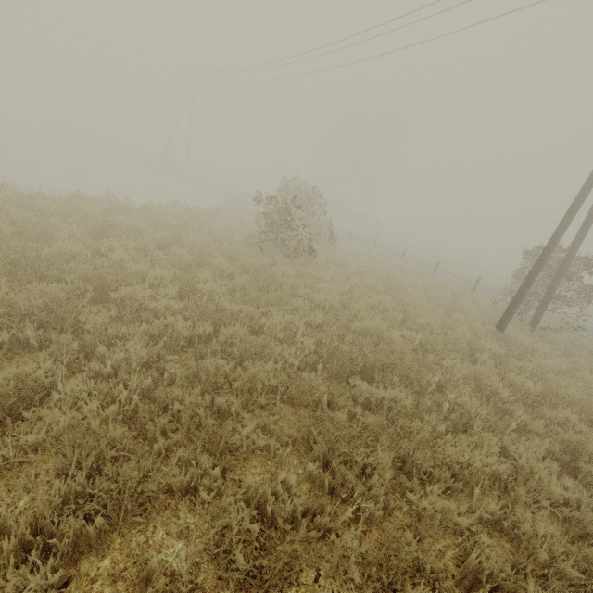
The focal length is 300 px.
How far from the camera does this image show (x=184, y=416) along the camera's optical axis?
3.29 metres

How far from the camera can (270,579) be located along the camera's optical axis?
2.05 m

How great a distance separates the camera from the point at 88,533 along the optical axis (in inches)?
85.4

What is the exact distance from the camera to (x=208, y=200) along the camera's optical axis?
1054 inches

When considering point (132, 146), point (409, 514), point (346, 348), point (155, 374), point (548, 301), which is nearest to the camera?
point (409, 514)

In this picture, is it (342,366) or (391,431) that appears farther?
(342,366)

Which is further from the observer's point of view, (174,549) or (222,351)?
(222,351)

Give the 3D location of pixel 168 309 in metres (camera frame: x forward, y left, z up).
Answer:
(5.68, 2.46, -0.24)

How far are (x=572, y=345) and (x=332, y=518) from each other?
13.6 meters

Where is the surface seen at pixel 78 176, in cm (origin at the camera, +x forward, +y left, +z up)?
(1983, 1459, 802)

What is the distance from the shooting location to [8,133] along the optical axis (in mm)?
34375

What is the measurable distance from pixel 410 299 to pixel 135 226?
9.34 meters

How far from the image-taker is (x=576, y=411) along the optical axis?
587 centimetres

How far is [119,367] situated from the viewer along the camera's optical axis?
3846 mm

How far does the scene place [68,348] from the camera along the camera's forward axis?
12.1ft

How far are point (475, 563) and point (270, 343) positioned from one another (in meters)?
3.28

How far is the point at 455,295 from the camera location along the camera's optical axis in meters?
13.4

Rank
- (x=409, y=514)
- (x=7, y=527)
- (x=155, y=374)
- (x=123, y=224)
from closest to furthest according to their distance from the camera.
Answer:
(x=7, y=527), (x=409, y=514), (x=155, y=374), (x=123, y=224)

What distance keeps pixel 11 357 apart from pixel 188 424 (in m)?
2.53

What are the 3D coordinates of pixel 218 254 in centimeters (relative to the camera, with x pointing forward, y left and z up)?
(896, 237, 127)

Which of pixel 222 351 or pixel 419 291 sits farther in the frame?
pixel 419 291
